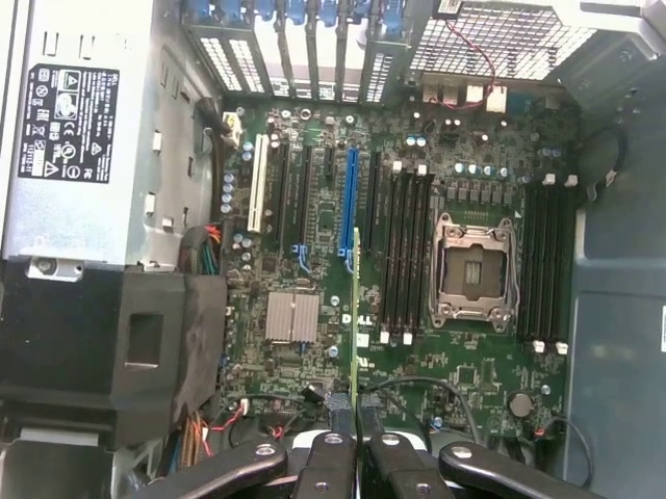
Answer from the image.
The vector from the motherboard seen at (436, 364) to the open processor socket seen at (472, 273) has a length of 9 cm.
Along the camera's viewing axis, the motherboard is 36 cm out.
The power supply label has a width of 5 cm.
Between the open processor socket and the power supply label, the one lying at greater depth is the open processor socket.
